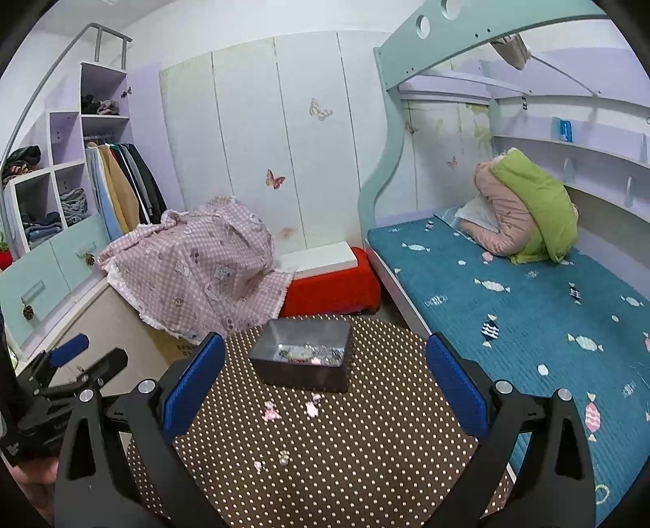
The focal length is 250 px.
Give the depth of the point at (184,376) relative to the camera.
0.08 m
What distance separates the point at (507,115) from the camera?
1.22 m
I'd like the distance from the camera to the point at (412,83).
1.22 m
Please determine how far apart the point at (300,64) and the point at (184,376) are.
1.66 m
